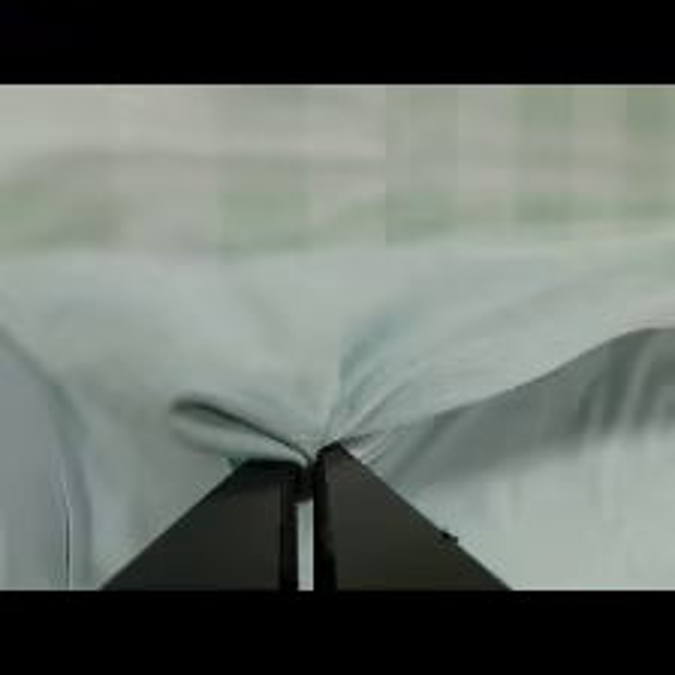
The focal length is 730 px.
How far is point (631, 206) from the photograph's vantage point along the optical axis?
0.396 m

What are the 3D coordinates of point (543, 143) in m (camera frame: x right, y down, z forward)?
(0.113, -0.102, 0.357)

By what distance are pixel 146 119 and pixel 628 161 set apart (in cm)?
26.4

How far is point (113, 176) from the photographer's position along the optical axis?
10.20 inches

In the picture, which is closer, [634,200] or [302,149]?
[302,149]

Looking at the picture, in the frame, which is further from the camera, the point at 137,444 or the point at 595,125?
the point at 595,125

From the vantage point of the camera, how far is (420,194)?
0.325 m

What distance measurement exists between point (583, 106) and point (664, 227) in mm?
92

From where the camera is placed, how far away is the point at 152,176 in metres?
0.265

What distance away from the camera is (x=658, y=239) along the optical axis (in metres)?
0.410

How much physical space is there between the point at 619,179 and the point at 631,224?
0.027 meters

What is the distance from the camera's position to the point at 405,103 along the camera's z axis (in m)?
0.315

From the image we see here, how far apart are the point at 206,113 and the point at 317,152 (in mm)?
50

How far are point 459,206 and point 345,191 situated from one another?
63mm

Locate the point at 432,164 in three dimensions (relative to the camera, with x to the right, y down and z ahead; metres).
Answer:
(0.053, -0.083, 0.324)

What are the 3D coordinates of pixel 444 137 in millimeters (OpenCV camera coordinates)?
(59, -96, 327)

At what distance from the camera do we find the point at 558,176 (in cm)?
36.4

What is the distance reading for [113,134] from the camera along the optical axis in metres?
0.256

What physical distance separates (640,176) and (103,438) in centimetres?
31.5

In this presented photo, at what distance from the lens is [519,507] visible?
379 millimetres
